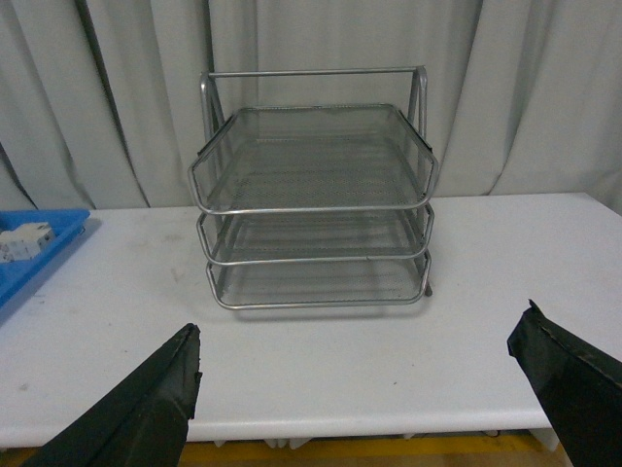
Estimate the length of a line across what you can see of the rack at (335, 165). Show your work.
Actual size ≈ 24.6 cm
Edges: (192, 192), (435, 184)
Apparent size = √((435 - 192)² + (192 - 184)²) = 243 px
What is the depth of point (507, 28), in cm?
57.3
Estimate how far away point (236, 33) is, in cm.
57.1
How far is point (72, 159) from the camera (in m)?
0.669
